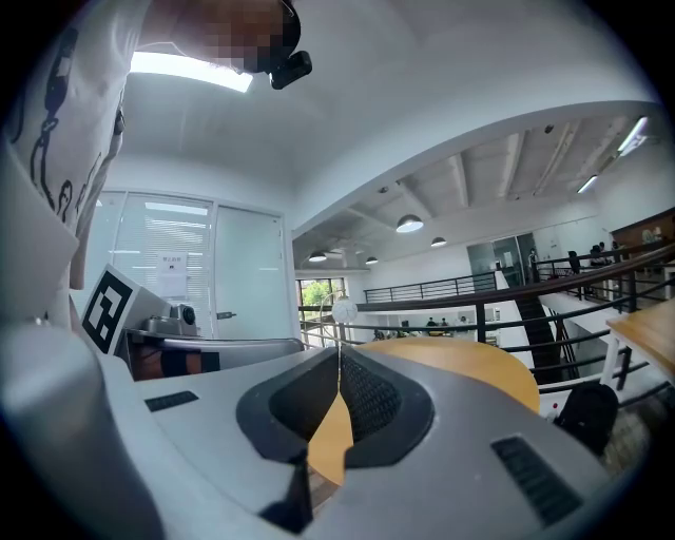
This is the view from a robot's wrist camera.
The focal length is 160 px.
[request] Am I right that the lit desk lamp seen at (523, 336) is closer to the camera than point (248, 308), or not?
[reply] no lit desk lamp visible
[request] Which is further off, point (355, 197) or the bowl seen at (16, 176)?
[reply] not visible
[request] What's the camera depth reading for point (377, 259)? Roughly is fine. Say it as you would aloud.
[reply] twenty feet
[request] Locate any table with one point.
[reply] (469, 364)
